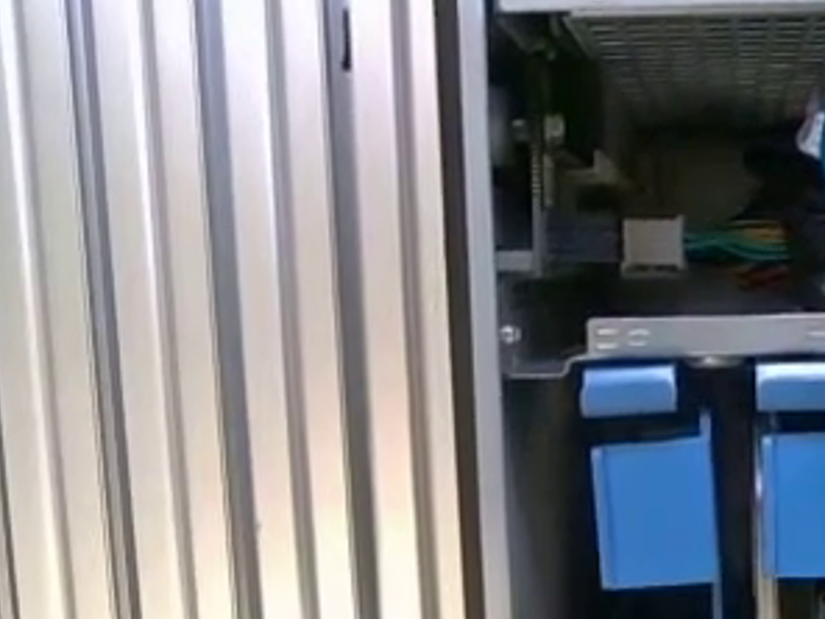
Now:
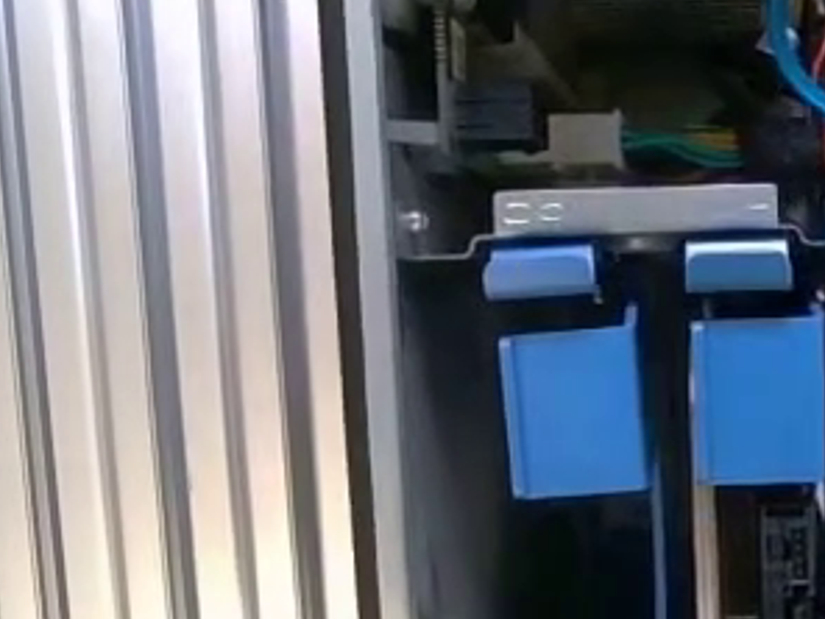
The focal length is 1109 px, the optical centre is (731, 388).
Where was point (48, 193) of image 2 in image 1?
[130, 259]
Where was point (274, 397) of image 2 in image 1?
[339, 451]
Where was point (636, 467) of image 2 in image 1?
[710, 562]
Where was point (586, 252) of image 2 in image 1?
[668, 373]
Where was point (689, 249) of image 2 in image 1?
[760, 372]
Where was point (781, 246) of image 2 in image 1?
out of view
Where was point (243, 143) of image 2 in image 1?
[313, 214]
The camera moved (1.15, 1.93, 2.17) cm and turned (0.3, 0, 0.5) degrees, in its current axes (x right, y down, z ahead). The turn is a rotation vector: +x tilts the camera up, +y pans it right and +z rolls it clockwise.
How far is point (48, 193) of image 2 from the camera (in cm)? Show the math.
Match in image 1: (130, 259)
Lens distortion: too large to triangulate
Depth ≈ 31.1 cm
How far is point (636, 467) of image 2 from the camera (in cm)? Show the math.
Match in image 1: (710, 562)
Lens distortion: small
Without the rotation = (710, 562) rotated by (-0.3, 0, -0.5) degrees = (712, 568)
Parallax in y = 568 - 467 = 101 px
Pixels from centre = 568 - 388 = 180 px
Depth = (focal length × move down - pixels from centre × move ahead) / parallax = (1109 × 1.93 - 180 × 2.17) / 101 = (2140.37 - 390.6) / 101 = 1749.77 / 101 = 17.3 cm
